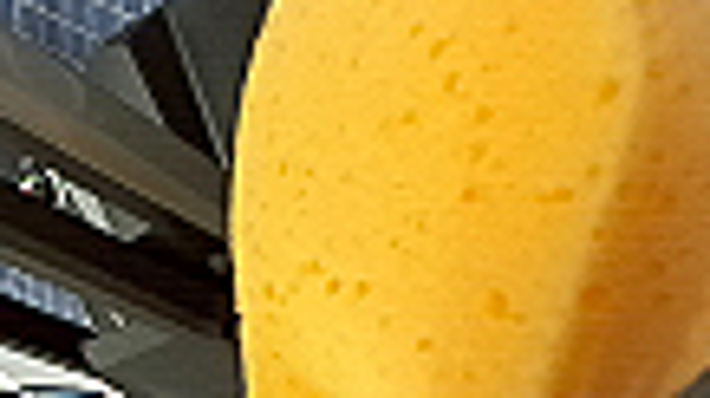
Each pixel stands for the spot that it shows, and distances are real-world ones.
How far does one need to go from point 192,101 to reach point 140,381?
24.8 cm

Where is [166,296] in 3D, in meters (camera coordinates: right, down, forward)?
(-0.076, 0.040, 0.232)

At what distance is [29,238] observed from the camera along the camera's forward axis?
0.208 metres

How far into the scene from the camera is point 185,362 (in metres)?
0.264

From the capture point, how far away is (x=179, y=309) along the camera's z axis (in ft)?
0.767

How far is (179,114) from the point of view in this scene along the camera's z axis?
0.456 meters

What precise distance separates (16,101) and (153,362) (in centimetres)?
12.7

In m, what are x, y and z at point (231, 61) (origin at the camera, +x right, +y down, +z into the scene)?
(-0.094, -0.104, 0.444)

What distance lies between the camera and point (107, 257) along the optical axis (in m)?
0.224

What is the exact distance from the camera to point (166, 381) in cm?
28.5

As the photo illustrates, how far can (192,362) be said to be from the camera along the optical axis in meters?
0.264

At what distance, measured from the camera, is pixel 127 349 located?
0.856 ft
